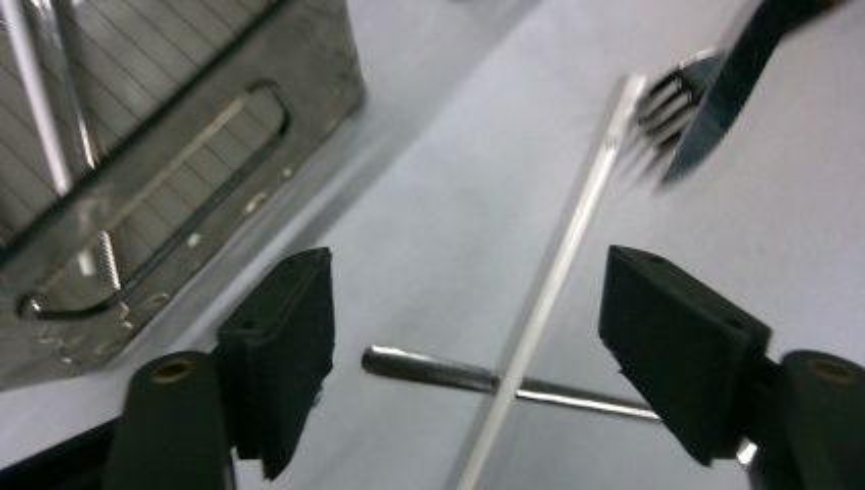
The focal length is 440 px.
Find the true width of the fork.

17 mm

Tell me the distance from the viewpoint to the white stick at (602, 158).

174 mm

